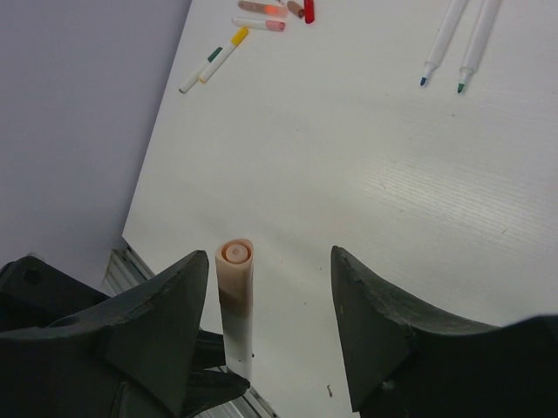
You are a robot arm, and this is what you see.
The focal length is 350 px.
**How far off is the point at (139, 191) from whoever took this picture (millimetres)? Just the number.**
711

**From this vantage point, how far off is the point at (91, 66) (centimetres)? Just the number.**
61.3

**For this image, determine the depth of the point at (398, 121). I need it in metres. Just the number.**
0.336

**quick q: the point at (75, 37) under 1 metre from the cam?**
yep

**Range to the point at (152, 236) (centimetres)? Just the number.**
64.7

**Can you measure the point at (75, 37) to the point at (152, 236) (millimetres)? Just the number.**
369

